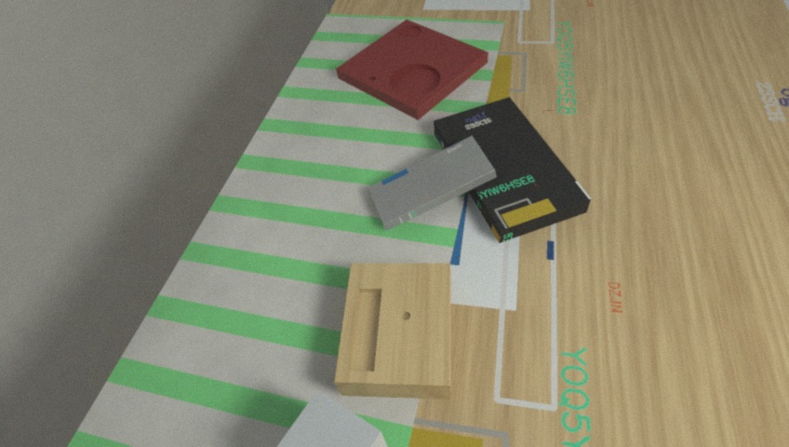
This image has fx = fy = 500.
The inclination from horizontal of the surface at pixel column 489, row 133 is 0 deg.
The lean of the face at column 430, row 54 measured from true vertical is 90 deg.
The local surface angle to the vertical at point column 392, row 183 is 78 deg.
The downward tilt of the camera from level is 52 deg.
